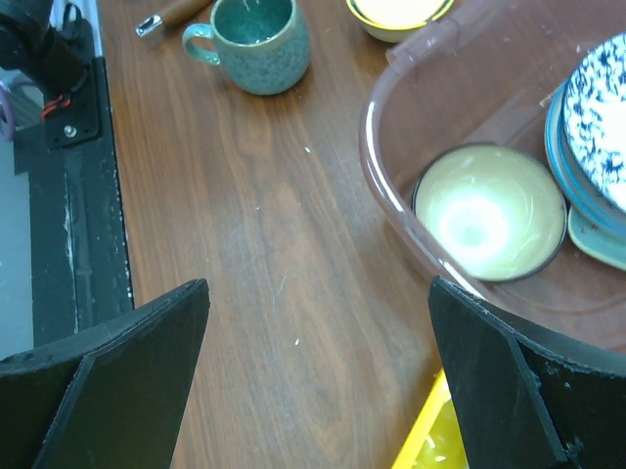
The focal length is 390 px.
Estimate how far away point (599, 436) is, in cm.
6.1
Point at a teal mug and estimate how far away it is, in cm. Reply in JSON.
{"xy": [246, 23], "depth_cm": 44.3}
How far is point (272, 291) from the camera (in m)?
0.40
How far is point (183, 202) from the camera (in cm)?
44.0
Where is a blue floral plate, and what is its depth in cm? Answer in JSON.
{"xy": [594, 100], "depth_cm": 34.1}
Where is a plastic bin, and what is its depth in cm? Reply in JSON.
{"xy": [526, 39], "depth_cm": 45.2}
